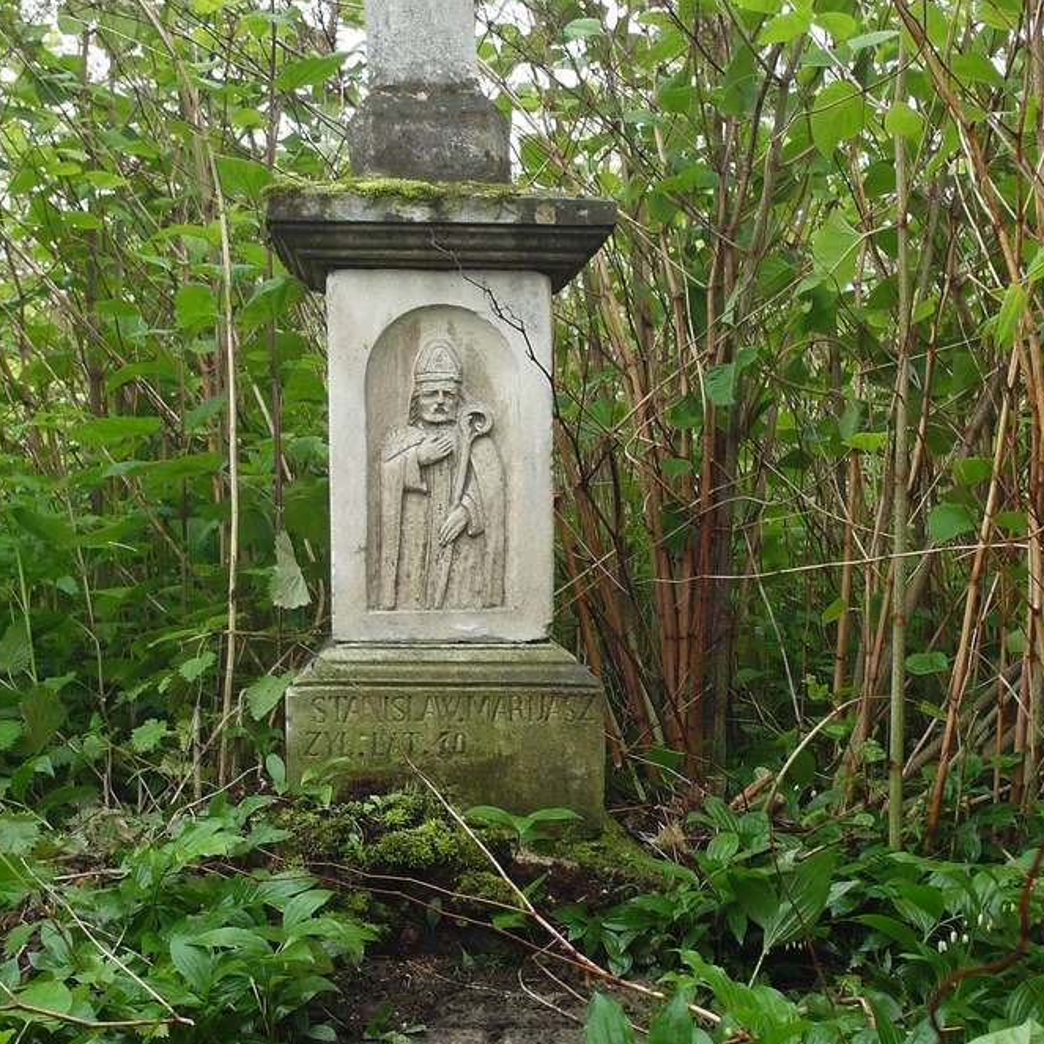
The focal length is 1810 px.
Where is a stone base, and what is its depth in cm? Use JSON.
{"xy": [455, 723], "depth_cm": 309.0}
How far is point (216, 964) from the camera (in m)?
2.214
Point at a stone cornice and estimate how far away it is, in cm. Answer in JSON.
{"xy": [435, 230], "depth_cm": 306.4}
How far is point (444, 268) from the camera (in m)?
3.131
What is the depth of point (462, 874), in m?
2.811
